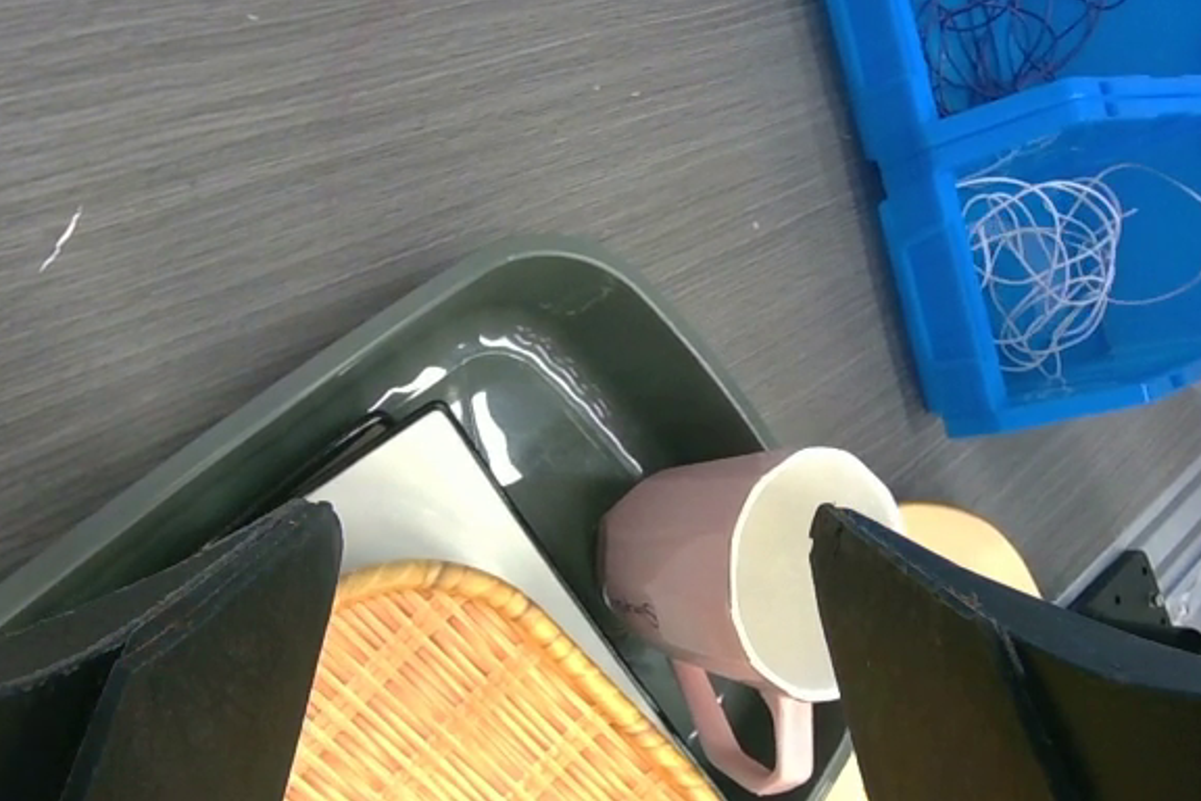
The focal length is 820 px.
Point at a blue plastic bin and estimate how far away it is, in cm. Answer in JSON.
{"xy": [1162, 255], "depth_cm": 53.4}
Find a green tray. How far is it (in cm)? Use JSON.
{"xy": [578, 384], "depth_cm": 35.5}
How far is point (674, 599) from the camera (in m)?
0.28
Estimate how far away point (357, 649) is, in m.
0.24
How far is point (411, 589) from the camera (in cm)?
24.8
